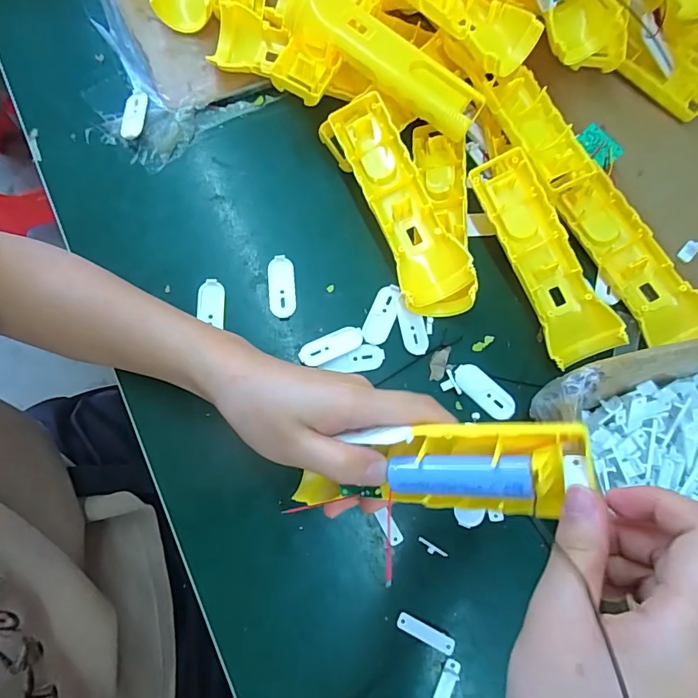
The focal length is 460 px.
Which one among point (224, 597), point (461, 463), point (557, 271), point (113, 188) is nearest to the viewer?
point (461, 463)

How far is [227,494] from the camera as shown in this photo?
32.1 cm

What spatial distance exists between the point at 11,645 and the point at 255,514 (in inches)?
5.67

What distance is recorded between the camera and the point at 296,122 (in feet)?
1.303

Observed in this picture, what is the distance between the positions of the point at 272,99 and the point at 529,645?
1.397 ft

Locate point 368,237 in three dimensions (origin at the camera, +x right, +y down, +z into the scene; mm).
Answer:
(16, -90, 370)

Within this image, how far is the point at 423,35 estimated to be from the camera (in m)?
0.402

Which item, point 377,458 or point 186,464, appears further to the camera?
point 186,464

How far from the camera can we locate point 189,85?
1.272 feet

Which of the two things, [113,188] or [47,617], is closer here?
[47,617]

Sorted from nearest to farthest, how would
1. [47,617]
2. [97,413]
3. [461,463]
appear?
[461,463]
[47,617]
[97,413]

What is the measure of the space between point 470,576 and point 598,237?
0.902ft

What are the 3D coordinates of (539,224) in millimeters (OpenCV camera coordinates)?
(141, -92, 343)

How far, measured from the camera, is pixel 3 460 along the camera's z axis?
0.957 feet

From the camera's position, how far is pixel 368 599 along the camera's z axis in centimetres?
30.1

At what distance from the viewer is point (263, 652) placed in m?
0.291

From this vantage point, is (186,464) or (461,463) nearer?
(461,463)

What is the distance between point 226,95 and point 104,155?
11.6 cm

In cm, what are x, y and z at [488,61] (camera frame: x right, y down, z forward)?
(10.3, -21.3, 34.4)

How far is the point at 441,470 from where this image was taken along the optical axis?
0.216 m

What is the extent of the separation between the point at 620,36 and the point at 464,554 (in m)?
0.405

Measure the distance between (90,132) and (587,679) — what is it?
476 mm

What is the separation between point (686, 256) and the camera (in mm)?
367
